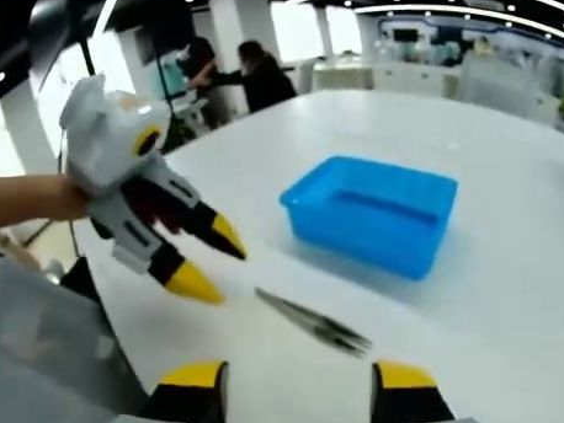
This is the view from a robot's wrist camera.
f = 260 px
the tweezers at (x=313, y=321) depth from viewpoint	8 inches.
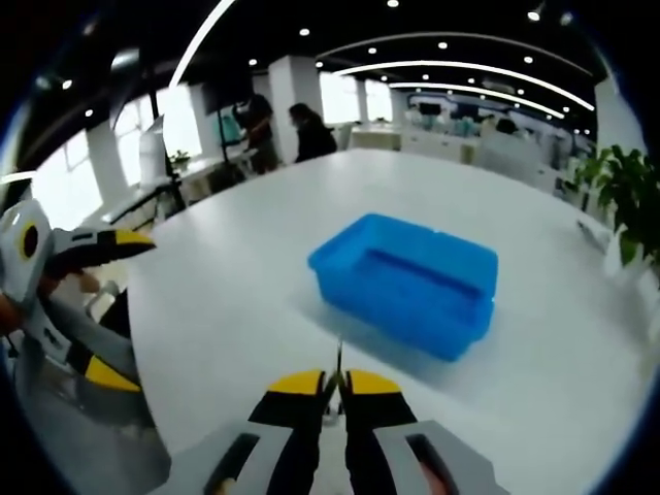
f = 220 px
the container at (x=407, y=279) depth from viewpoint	10 inches.
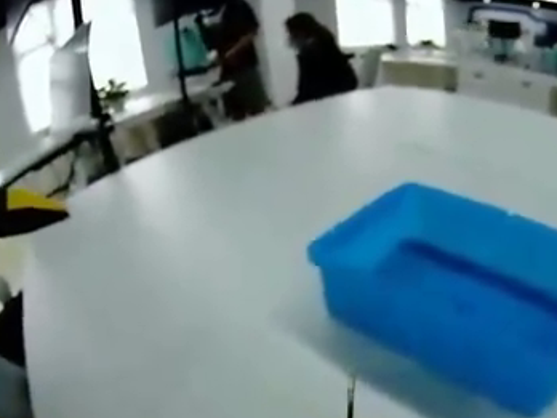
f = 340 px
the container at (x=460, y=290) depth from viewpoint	8 inches.
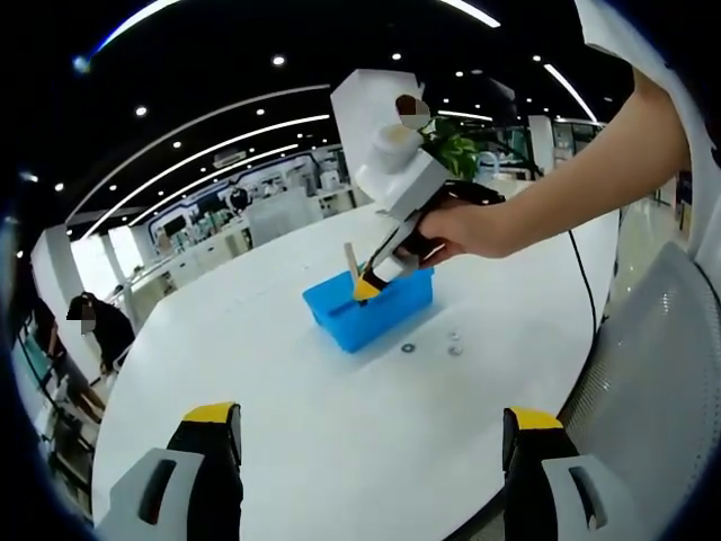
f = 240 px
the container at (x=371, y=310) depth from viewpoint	11 inches.
